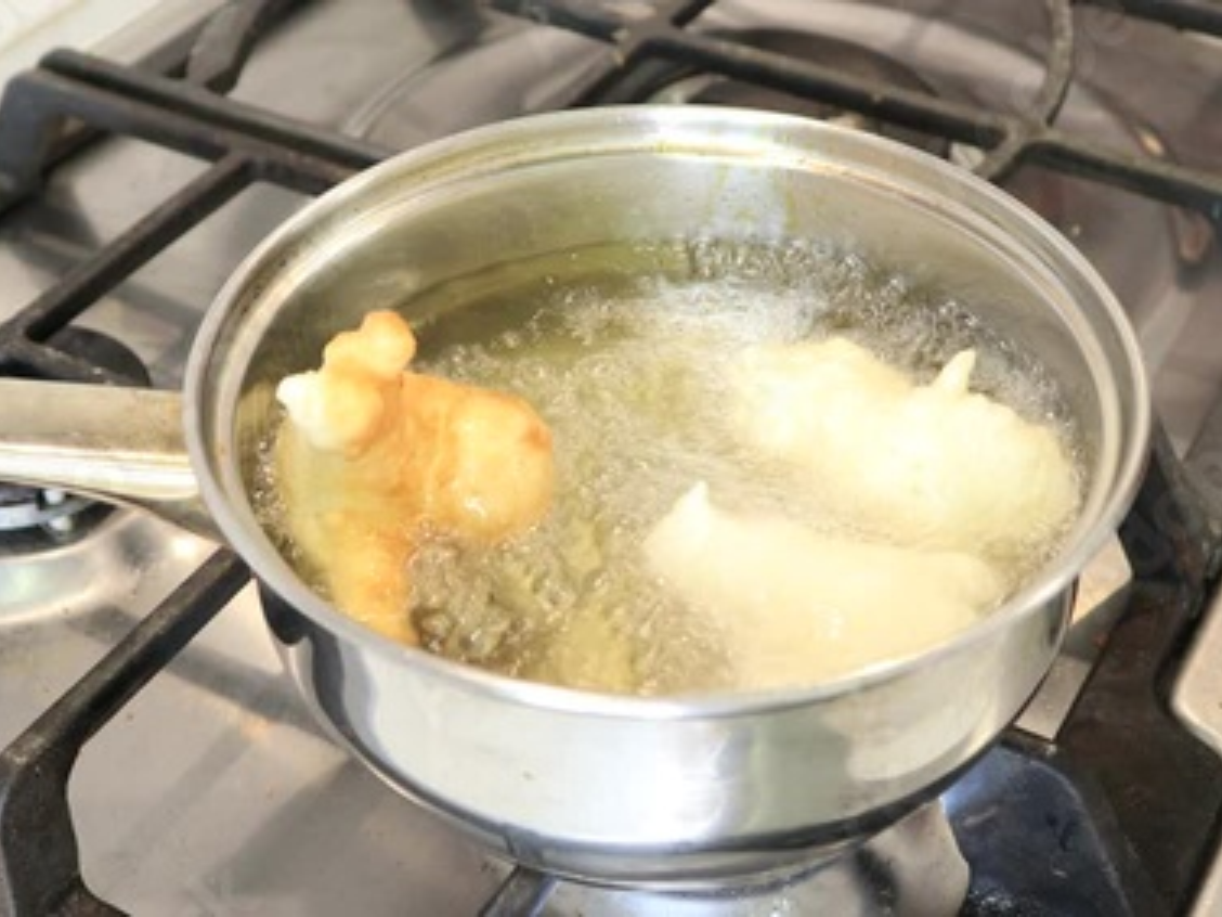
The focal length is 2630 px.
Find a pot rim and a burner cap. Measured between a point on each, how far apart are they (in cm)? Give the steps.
Pot rim: pixel (667, 144), depth ≈ 58.0 cm
Burner cap: pixel (771, 99), depth ≈ 78.4 cm
Offset in the image plane ≈ 5.0 cm
Depth offset = 78.4 − 58.0 = 20.4 cm
Distance = √(offset in the image plane² + depth offset²) = √(5.0² + 20.4²) = 21.0 cm
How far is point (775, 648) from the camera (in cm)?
51.6
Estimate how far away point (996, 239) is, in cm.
56.0
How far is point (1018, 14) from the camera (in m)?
0.829
